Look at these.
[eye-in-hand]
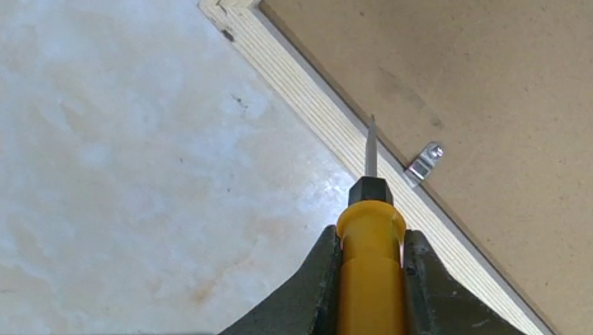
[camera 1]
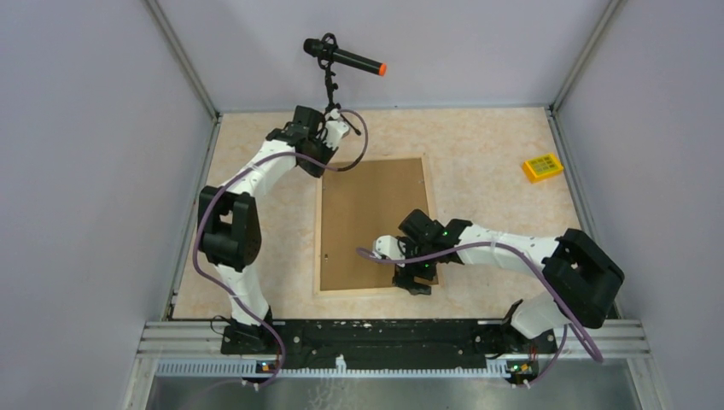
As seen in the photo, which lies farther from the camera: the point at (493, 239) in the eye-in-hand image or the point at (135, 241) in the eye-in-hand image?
the point at (135, 241) in the eye-in-hand image
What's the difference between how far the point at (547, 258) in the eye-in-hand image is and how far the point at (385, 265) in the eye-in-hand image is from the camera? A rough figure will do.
106 mm
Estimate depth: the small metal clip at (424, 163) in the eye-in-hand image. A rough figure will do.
223 mm
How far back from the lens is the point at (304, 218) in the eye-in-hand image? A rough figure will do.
256 mm
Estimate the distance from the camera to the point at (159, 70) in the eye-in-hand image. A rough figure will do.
254 mm
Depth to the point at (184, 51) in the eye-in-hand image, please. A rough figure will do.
248 mm
